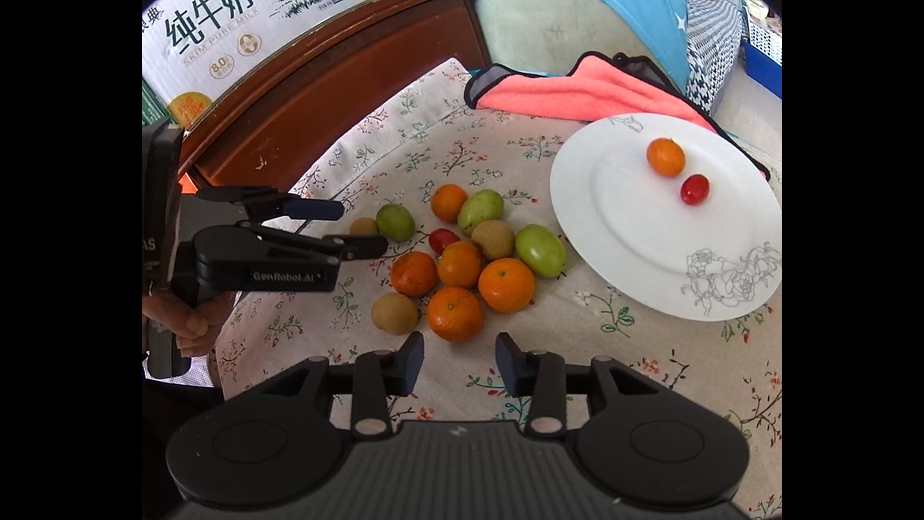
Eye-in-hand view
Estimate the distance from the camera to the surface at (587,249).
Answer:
About 0.170m
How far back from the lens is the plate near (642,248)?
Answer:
About 0.166m
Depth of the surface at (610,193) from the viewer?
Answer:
About 0.195m
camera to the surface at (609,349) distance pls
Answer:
About 0.146m
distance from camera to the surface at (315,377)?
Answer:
About 0.074m
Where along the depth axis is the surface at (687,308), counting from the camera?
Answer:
About 0.130m
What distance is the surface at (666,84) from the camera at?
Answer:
About 0.228m
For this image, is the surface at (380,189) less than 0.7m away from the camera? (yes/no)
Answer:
Yes
